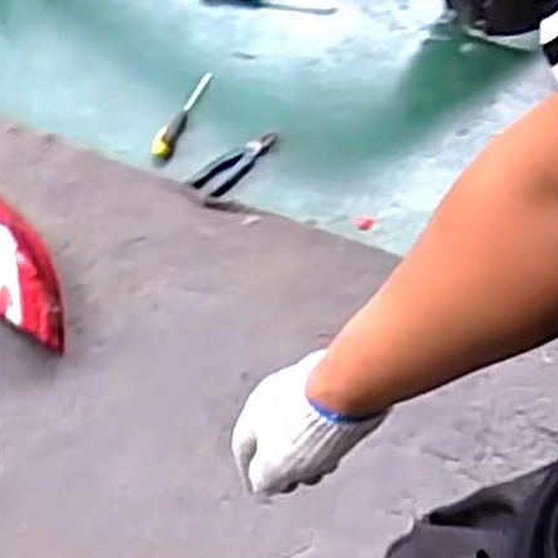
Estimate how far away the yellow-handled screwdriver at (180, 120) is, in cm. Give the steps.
Opposite edges: (206, 73), (158, 164)
Physical span across the line of sight ≈ 19.3 cm
Span in pixels = sqrt((206 - 158)^2 + (164 - 73)^2) = 103 px
Focal length ≈ 960 px
Depth = focal length * physical span / span in pixels = 960 * 19.3 / 103 = 179.9 cm
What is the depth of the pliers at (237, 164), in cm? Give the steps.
Opposite edges: (199, 190), (272, 132)
Physical span across the line of sight ≈ 17.1 cm
Span in pixels = sqrt((272 - 199)^2 + (190 - 132)^2) = 93 px
Depth = focal length * physical span / span in pixels = 960 * 17.1 / 93 = 176.5 cm
